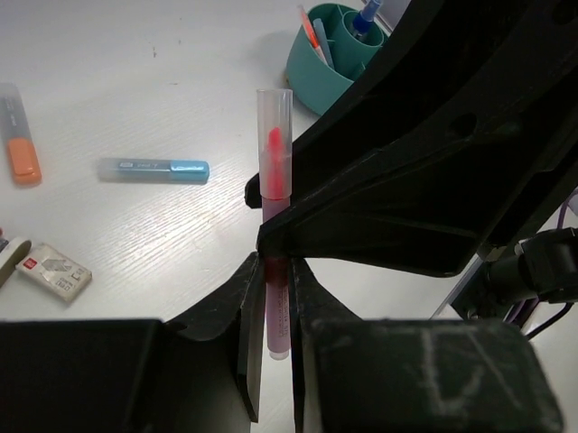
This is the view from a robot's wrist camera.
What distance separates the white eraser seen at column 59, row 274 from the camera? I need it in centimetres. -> 31.8 cm.
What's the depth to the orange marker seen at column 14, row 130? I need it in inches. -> 14.1 in.
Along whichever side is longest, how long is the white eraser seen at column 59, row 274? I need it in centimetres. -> 5.5 cm.
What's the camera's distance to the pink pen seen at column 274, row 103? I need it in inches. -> 4.6 in.
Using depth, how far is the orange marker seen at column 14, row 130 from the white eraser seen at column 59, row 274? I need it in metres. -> 0.164 m.
